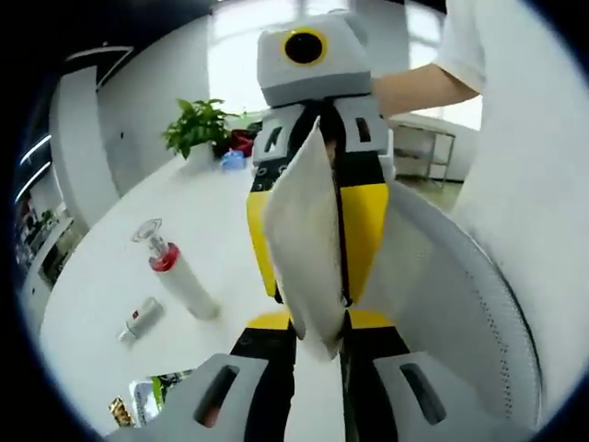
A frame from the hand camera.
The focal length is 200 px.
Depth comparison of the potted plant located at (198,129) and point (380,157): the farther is the potted plant located at (198,129).
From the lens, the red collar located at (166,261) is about 16.9 centimetres away.
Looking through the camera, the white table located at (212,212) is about 48.6 centimetres away.
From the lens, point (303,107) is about 11.8 centimetres away.
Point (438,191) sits 207.0 centimetres from the camera.
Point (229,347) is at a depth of 21.0 centimetres.
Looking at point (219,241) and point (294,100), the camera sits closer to point (294,100).
